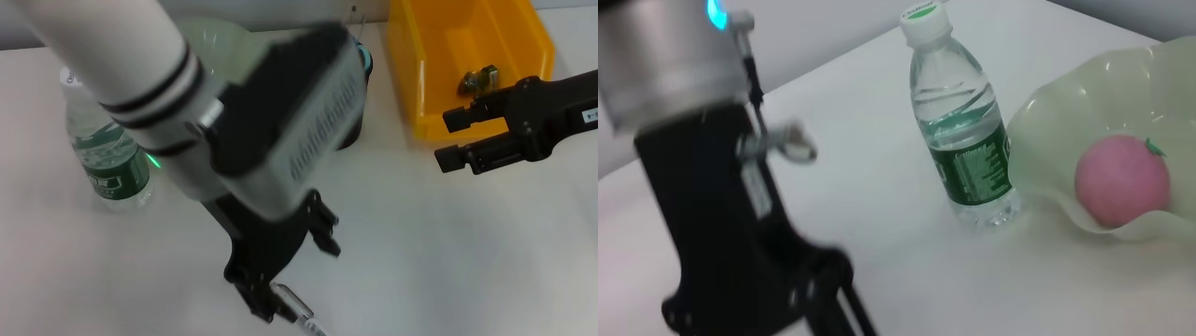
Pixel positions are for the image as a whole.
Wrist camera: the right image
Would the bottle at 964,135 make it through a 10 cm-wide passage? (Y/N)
Y
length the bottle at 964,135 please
17.9 cm
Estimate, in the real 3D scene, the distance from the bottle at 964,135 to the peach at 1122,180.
11.0 cm
